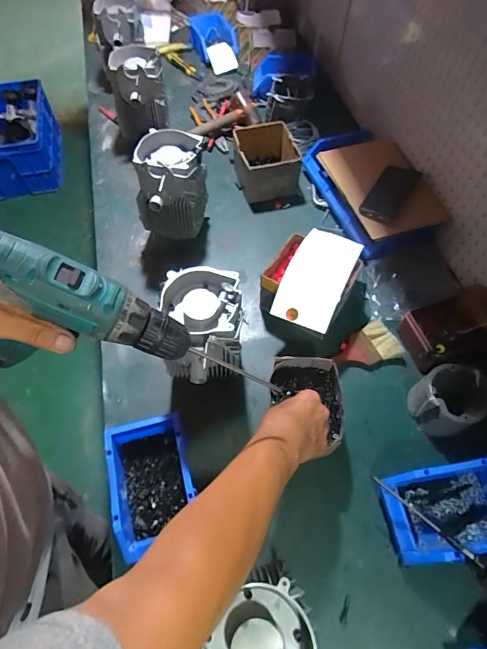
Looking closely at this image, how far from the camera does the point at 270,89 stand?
1.08 metres

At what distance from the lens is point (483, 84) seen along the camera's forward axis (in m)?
0.67

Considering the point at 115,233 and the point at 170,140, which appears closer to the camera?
the point at 170,140

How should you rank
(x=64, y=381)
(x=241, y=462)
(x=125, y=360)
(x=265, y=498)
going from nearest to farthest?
(x=265, y=498), (x=241, y=462), (x=125, y=360), (x=64, y=381)

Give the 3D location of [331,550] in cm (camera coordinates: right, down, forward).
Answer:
(13.3, 33.9, 58.1)

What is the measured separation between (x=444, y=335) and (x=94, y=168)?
3.047 feet

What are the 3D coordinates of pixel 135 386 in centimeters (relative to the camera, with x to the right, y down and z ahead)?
(-19.4, 11.2, 69.6)

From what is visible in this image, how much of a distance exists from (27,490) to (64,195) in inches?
79.48

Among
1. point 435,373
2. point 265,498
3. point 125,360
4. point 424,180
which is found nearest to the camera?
point 265,498

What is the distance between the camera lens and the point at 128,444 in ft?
2.03

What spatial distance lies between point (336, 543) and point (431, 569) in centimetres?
13.9

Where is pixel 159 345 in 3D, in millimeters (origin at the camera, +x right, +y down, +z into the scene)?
(-75, 19, 348)

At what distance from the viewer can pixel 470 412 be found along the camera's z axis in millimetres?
611

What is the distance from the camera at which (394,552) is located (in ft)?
1.89

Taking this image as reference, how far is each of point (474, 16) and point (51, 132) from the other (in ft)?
6.48

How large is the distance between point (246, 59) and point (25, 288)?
4.134 ft

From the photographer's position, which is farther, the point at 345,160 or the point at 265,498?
the point at 345,160

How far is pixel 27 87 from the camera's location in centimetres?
203.0

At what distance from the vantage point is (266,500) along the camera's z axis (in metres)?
0.35

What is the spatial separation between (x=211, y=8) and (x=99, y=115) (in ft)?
1.88

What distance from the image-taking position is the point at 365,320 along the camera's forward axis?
2.572ft

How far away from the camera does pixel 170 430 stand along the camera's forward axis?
61.8cm

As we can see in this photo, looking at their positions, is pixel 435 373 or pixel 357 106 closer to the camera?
pixel 435 373
